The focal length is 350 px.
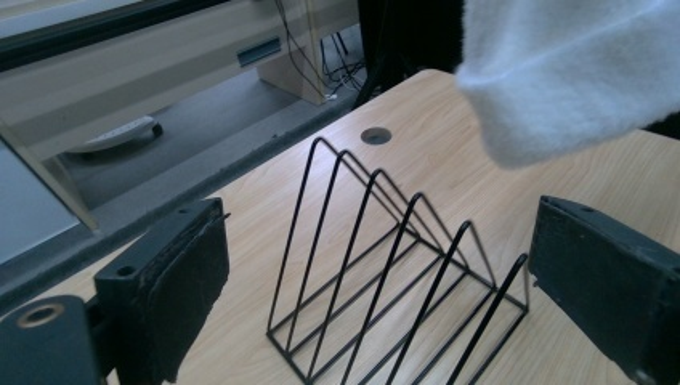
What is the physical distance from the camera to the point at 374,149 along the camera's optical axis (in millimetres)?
528

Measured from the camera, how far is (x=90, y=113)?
113.3 centimetres

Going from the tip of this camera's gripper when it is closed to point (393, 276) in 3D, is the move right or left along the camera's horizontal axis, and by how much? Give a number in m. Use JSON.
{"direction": "right", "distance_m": 0.047}

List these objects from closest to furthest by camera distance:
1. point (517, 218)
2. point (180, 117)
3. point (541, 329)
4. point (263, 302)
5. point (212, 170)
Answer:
point (541, 329) → point (263, 302) → point (517, 218) → point (212, 170) → point (180, 117)

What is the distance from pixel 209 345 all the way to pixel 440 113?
478 millimetres

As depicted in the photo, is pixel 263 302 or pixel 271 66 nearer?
pixel 263 302

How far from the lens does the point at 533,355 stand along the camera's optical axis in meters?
0.296

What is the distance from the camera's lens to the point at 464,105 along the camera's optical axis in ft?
1.956

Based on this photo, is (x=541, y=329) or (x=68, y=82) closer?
(x=541, y=329)

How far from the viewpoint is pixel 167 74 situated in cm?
124.3

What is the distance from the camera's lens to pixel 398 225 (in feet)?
1.357

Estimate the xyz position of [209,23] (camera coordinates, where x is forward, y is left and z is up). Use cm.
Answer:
(126.4, 47.9, 61.9)

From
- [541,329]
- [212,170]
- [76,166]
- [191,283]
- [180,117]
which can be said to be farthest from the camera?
[180,117]

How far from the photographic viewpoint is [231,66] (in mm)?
1400

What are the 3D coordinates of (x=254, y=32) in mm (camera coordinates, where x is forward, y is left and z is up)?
(1405, 349, 648)

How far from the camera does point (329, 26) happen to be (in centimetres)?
164.7

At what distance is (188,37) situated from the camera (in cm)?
123.5

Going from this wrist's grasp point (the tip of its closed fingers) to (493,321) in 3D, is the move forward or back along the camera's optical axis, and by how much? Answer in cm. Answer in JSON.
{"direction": "forward", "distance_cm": 20.7}

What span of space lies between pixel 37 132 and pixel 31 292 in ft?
1.762

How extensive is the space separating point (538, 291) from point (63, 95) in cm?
133.0

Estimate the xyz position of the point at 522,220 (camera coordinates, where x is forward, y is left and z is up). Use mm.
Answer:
(404, -212, -32)

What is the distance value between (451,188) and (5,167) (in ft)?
4.195

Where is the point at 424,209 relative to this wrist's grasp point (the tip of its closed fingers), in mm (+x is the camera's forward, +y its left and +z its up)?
(318, -94, -13)

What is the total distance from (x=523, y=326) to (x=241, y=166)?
133.3cm

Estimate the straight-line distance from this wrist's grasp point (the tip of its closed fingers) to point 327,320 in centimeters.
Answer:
19.7

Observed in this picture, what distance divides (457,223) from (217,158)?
1340mm

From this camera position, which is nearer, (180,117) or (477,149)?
(477,149)
